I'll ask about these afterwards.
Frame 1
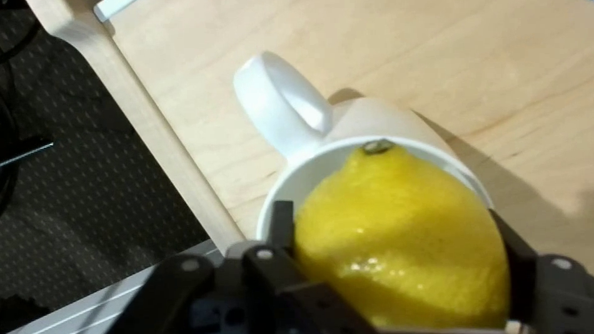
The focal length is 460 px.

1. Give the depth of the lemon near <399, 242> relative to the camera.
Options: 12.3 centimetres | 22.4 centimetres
12.3 centimetres
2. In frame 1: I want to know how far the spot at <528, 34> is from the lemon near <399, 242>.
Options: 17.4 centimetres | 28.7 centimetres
17.4 centimetres
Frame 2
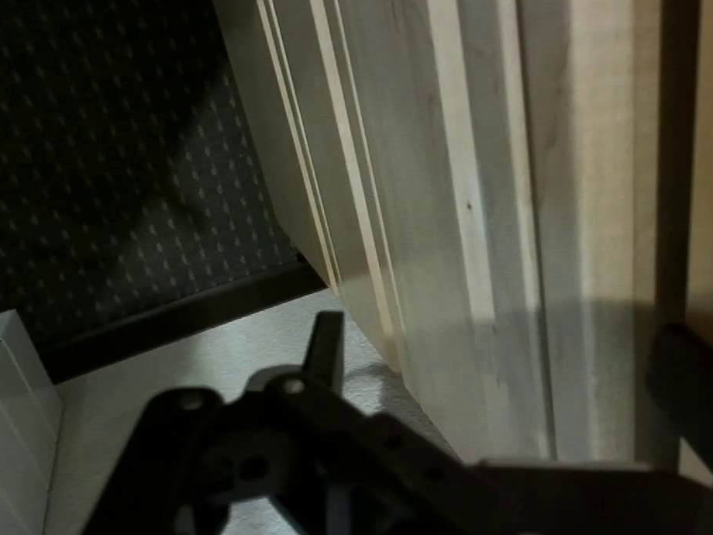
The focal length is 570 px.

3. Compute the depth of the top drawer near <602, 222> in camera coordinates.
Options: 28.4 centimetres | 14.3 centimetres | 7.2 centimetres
14.3 centimetres
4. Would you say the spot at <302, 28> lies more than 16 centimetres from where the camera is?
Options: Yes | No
Yes
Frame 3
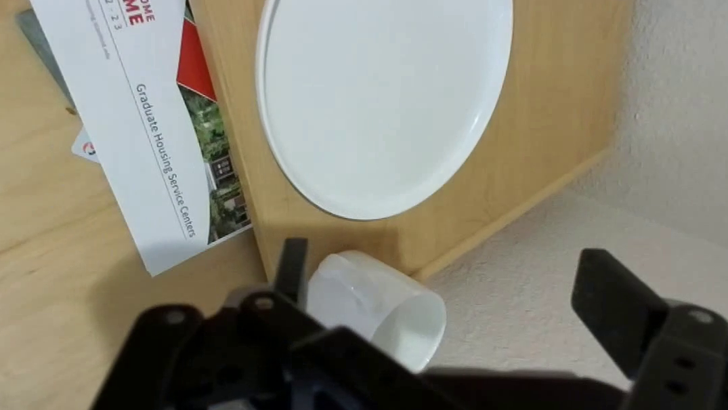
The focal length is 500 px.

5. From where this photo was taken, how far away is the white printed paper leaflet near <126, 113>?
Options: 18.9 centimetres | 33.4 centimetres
33.4 centimetres
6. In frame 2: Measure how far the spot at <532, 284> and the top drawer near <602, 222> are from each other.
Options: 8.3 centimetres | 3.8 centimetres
3.8 centimetres
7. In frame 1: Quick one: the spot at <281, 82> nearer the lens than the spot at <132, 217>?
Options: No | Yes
Yes
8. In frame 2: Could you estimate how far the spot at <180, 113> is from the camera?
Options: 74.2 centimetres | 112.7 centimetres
74.2 centimetres
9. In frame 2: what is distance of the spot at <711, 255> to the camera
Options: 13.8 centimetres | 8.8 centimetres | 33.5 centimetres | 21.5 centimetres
13.8 centimetres
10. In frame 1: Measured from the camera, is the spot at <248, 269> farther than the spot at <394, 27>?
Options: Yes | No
No
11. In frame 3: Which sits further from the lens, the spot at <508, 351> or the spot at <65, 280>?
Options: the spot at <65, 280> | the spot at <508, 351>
the spot at <508, 351>
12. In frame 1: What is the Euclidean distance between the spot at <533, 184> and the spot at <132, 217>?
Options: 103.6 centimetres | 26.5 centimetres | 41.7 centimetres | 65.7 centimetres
103.6 centimetres
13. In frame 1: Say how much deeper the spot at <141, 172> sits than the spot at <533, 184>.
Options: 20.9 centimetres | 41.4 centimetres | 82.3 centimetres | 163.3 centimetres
82.3 centimetres
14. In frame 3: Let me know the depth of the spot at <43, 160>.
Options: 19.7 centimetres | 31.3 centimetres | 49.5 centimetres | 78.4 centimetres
31.3 centimetres
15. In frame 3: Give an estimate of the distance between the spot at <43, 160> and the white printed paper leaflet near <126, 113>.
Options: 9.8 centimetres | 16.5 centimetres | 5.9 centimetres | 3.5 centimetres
5.9 centimetres
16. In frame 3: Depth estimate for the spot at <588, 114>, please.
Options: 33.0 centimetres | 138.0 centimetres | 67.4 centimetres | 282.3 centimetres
67.4 centimetres
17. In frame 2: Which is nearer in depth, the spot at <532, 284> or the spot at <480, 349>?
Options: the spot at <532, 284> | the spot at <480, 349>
the spot at <532, 284>
